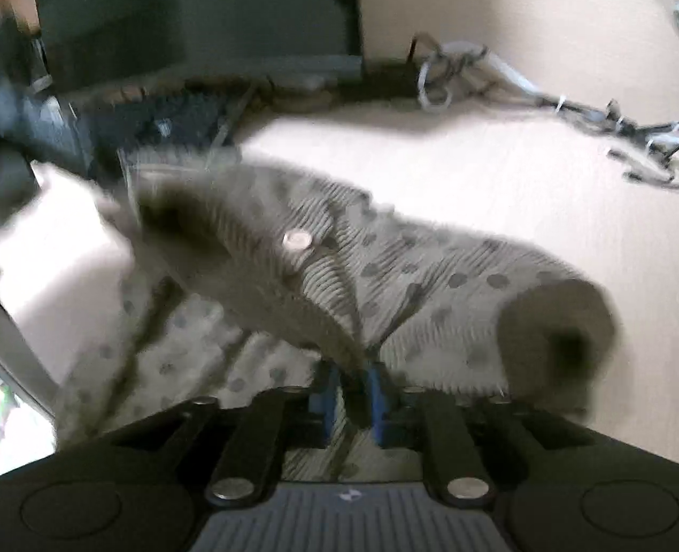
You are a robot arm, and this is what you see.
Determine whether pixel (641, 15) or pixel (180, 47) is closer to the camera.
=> pixel (641, 15)
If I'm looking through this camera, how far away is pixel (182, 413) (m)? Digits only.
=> 0.083
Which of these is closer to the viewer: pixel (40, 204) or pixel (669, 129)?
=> pixel (669, 129)
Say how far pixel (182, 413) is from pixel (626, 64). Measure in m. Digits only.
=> 0.551
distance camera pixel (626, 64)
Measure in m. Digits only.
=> 0.344
